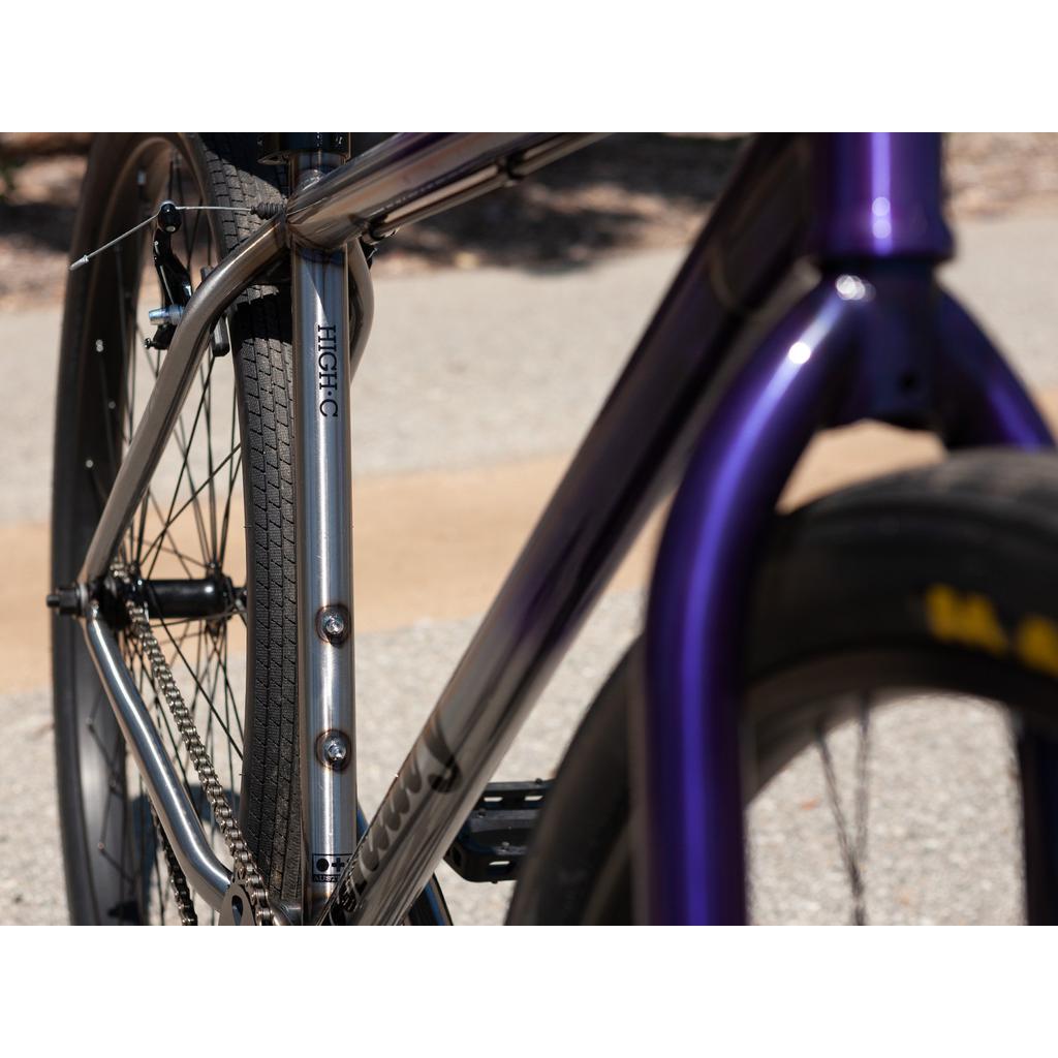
What's the distance from my viewpoint to the rim at (163, 540) in millimeters? No need to be exact.

1659

Need depth of the bicycle chain at (195, 756) from the camera. Give it in millimeters. No need to be exact.

1286

Tell me the distance between the camera and the chrome seat tube at (322, 555). Give it in millimeters. No need to be exact.

1136

Find the distance between the down tube at (580, 533) and the camera. Give it in millimeters. No need to be exact.

866

the spot at (306, 496) vs the spot at (904, 369), which is further away

spot at (306, 496)

